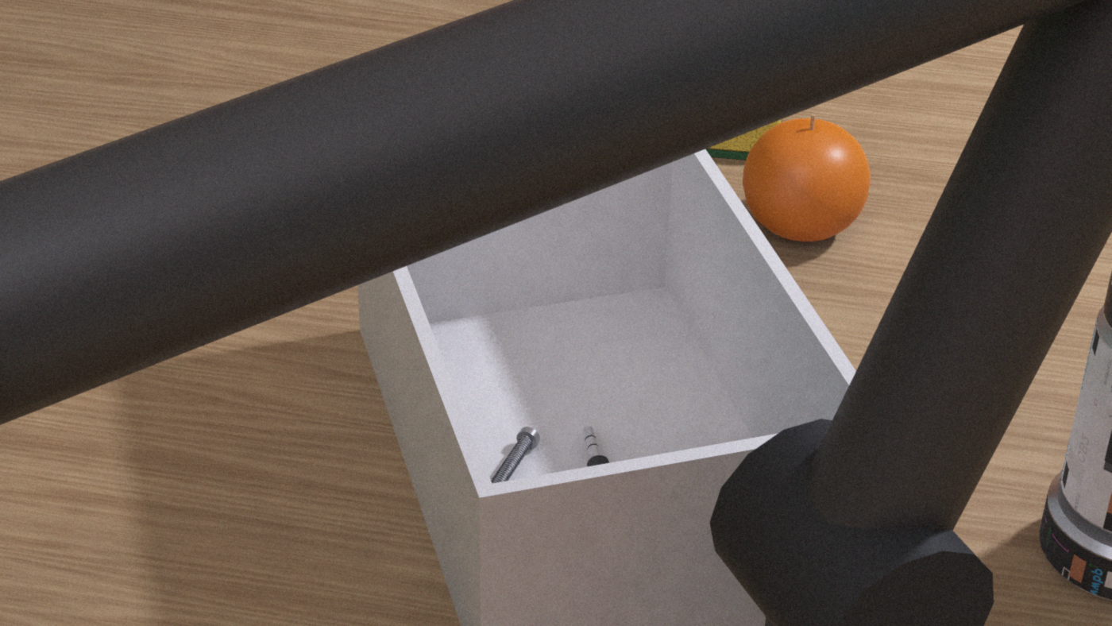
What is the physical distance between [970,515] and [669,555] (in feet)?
0.682

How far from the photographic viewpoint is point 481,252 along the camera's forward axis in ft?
3.695

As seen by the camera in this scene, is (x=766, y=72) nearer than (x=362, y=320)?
Yes

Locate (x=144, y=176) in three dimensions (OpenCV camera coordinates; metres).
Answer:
(-0.111, -0.037, 0.512)

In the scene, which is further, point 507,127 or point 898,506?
point 898,506

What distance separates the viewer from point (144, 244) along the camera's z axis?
506mm

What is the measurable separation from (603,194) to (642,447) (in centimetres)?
16.5

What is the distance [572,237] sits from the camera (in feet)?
3.736

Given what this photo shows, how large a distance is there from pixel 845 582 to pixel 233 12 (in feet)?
2.973

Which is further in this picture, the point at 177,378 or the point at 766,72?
the point at 177,378

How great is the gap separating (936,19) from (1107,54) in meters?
0.095

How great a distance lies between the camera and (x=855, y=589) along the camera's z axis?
2.368ft

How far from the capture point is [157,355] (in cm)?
52.6

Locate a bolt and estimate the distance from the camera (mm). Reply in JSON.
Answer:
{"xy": [517, 454], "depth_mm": 1032}

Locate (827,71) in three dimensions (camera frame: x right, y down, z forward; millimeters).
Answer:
(83, -74, 579)

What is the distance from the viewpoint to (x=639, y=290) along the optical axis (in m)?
1.176

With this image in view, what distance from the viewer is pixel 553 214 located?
3.692ft

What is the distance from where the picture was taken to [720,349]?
1.094 metres
